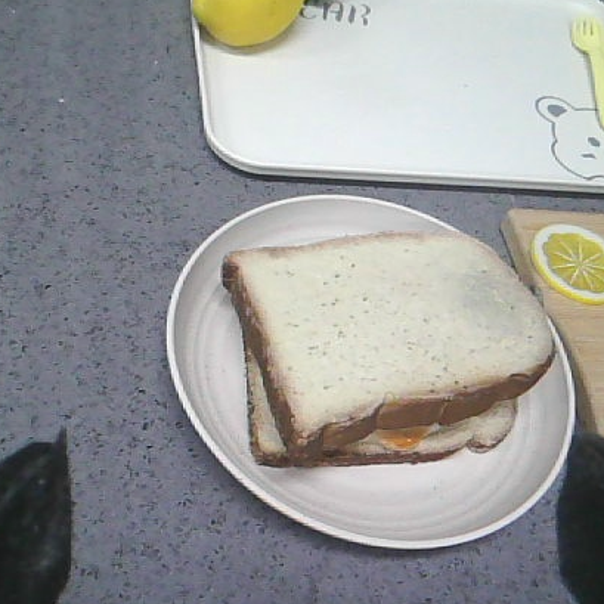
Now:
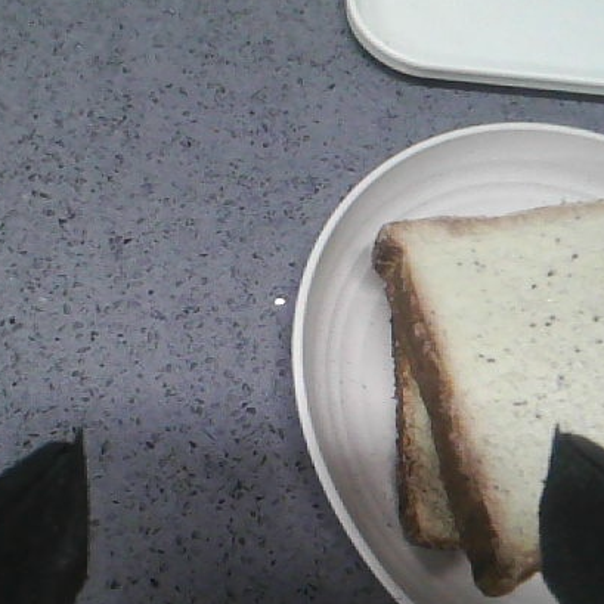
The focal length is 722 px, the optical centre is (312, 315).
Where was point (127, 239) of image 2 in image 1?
[47, 286]
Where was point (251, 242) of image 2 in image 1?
[140, 284]
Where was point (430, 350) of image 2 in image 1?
[255, 322]
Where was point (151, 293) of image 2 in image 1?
[66, 319]
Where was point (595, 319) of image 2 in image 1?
[364, 299]
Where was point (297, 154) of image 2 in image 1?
[173, 226]
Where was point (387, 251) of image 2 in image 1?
[229, 270]
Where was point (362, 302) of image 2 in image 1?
[221, 316]
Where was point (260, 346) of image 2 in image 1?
[148, 350]
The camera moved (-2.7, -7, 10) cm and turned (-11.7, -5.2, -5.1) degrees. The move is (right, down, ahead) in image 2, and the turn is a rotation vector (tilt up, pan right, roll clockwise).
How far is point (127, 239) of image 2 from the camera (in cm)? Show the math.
In image 1: (47, 286)
Lens distortion: small
Without the rotation = (47, 286) rotated by (11.7, 5.2, 5.1) degrees = (122, 117)
Shift in y = 117 - 239 = -122 px
Pixels from centre = 117 - 315 = -198 px
Depth = (focal length * move down - pixels from centre * move ahead) / shift = (722 * (-7) - (-198) * 10) / (-122) = (-5054 - (-1980)) / (-122) = -3074 / (-122) = 25.2 cm
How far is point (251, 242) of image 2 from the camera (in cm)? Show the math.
In image 1: (140, 284)
Lens distortion: small
Without the rotation = (140, 284) rotated by (11.7, 5.2, 5.1) degrees = (214, 122)
Shift in y = 122 - 242 = -120 px
Pixels from centre = 122 - 315 = -193 px
Depth = (focal length * move down - pixels from centre * move ahead) / shift = (722 * (-7) - (-193) * 10) / (-120) = (-5054 - (-1930)) / (-120) = -3124 / (-120) = 26.0 cm
